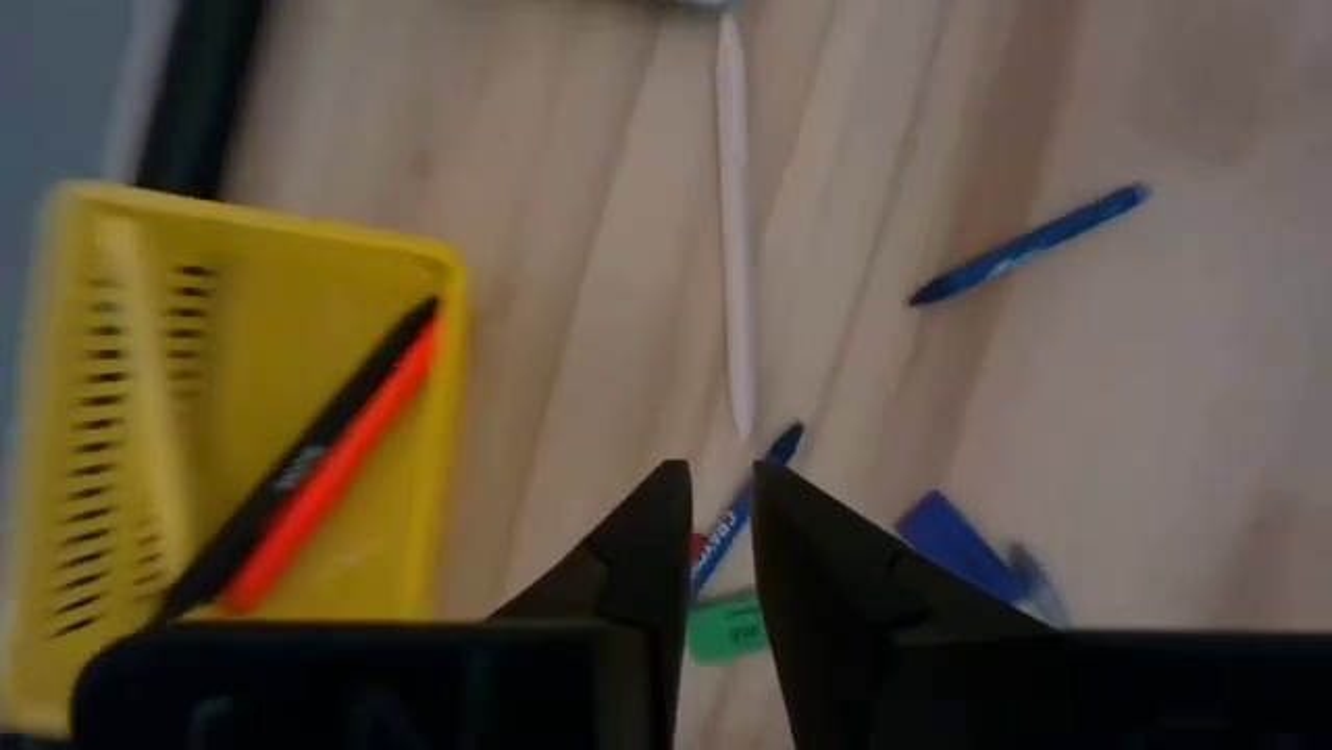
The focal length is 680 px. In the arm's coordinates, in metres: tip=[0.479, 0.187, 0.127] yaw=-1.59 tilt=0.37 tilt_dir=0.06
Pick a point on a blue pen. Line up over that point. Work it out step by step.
Blue pen: pixel (1033, 238)
Where the gripper would land: (711, 442)
Error right in the picture ≈ 0.112 m
Error up in the picture ≈ 0.070 m
Picture right, in the arm's axes = (cos(yaw), sin(yaw)) = (cos(-1.59), sin(-1.59)) = (-0.019, -1.000)
Picture up, in the arm's axes = (-sin(yaw), cos(yaw)) = (1.000, -0.019)
Move = error right × picture right + error up × picture up = 0.112 × (-0.019, -1.000) + 0.070 × (1.000, -0.019) = (0.068, -0.113) m
Target = tip + move = (0.479, 0.187) + (0.068, -0.113) = (0.547, 0.074) m
Distance to move = √(0.068² + (-0.113)²) = 0.132 m
Lined up already (within 0.02 m)? 0.132 ≥ 0.02, so no
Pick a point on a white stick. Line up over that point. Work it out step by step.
White stick: pixel (733, 230)
Where the gripper would land: (711, 442)
Error right in the picture ≈ 0.008 m
Error up in the picture ≈ 0.074 m
Picture right, in the arm's axes = (cos(yaw), sin(yaw)) = (cos(-1.59), sin(-1.59)) = (-0.019, -1.000)
Picture up, in the arm's axes = (-sin(yaw), cos(yaw)) = (1.000, -0.019)
Move = error right × picture right + error up × picture up = 0.008 × (-0.019, -1.000) + 0.074 × (1.000, -0.019) = (0.074, -0.009) m
Target = tip + move = (0.479, 0.187) + (0.074, -0.009) = (0.553, 0.178) m
Distance to move = √(0.074² + (-0.009)²) = 0.075 m
Lined up already (within 0.02 m)? 0.075 ≥ 0.02, so no
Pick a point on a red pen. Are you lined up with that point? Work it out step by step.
Red pen: pixel (331, 480)
Where the gripper would land: (711, 442)
Error right in the picture ≈ -0.129 m
Error up in the picture ≈ -0.011 m
Picture right, in the arm's axes = (cos(yaw), sin(yaw)) = (cos(-1.59), sin(-1.59)) = (-0.019, -1.000)
Picture up, in the arm's axes = (-sin(yaw), cos(yaw)) = (1.000, -0.019)
Move = error right × picture right + error up × picture up = -0.129 × (-0.019, -1.000) + (-0.011) × (1.000, -0.019) = (-0.009, 0.129) m
Target = tip + move = (0.479, 0.187) + (-0.009, 0.129) = (0.470, 0.316) m
Distance to move = √((-0.009)² + 0.129²) = 0.129 m
Lined up (within 0.02 m)? 0.129 ≥ 0.02, so no
